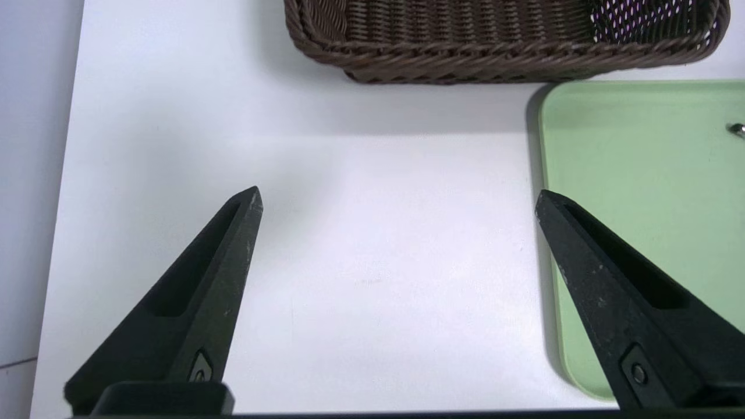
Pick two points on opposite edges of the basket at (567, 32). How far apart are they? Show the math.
Actual size ≈ 28.3 cm
Edge pixels: (294, 41), (719, 41)
Size in pixels = 719 - 294 = 425 px
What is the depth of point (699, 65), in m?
0.351
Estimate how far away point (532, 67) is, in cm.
24.6
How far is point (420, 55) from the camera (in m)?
0.242
